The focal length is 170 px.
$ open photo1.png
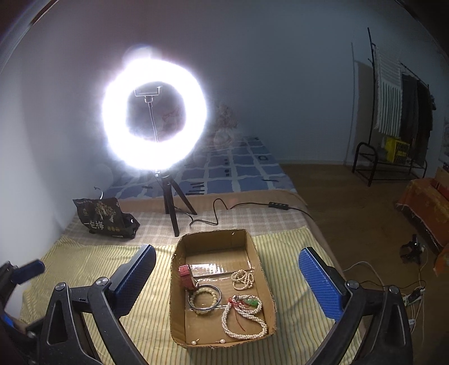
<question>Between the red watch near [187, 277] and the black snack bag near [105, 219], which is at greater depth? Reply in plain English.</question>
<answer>Of the red watch near [187, 277] and the black snack bag near [105, 219], the one with the larger depth is the black snack bag.</answer>
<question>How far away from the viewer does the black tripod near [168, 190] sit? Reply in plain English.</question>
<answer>From the viewpoint of this photo, the black tripod near [168, 190] is 0.478 meters away.</answer>
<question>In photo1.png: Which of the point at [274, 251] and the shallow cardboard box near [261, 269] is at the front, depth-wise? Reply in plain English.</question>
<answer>Between the shallow cardboard box near [261, 269] and the point at [274, 251], the nearer to the camera turns out to be the shallow cardboard box near [261, 269].</answer>
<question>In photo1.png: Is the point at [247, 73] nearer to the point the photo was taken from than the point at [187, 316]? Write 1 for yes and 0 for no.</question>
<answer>0</answer>
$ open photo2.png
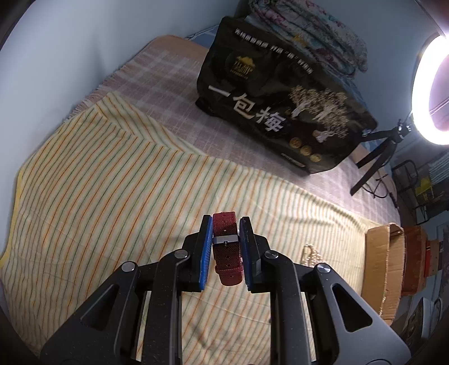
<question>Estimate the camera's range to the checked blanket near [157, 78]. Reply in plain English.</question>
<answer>From the lens, the checked blanket near [157, 78] is about 0.244 meters away.</answer>
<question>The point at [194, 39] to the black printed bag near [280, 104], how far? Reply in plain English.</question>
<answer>The point at [194, 39] and the black printed bag near [280, 104] are 0.396 meters apart.</answer>
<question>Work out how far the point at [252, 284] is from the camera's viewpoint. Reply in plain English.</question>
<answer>The point at [252, 284] appears at a camera distance of 0.066 meters.</answer>
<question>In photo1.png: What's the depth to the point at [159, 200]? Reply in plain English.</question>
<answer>The point at [159, 200] lies at roughly 0.665 meters from the camera.</answer>
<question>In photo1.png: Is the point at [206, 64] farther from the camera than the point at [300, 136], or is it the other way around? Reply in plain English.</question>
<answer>Of the point at [206, 64] and the point at [300, 136], the camera is farther from the point at [300, 136].</answer>
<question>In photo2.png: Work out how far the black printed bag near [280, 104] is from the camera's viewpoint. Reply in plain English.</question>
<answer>The black printed bag near [280, 104] lies at roughly 0.197 meters from the camera.</answer>
